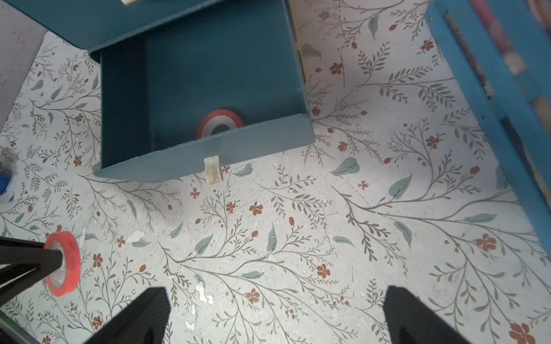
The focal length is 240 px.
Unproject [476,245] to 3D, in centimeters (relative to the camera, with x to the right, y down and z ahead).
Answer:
(20.2, 6.9, 23.8)

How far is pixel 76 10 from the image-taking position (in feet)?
0.580

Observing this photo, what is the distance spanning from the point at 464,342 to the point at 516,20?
23.5cm

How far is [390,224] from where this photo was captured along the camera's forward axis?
26.2cm

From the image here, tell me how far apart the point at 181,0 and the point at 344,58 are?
0.211 metres

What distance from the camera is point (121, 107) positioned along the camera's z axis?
0.245 m

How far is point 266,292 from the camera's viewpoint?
0.930ft

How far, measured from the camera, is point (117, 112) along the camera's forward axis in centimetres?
23.9

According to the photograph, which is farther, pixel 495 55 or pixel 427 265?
pixel 427 265

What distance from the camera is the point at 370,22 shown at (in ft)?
1.018

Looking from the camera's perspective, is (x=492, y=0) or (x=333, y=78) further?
(x=333, y=78)

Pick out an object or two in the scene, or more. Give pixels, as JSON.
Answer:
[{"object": "open drawer", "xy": [196, 81]}]

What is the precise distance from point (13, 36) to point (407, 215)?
843 mm

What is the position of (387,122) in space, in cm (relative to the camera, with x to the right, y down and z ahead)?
(13.5, -5.6, 28.2)

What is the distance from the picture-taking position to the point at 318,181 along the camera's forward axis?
0.290 metres

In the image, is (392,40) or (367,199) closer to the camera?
(367,199)

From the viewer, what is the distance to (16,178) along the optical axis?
0.435 m

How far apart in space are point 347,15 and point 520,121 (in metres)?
0.228
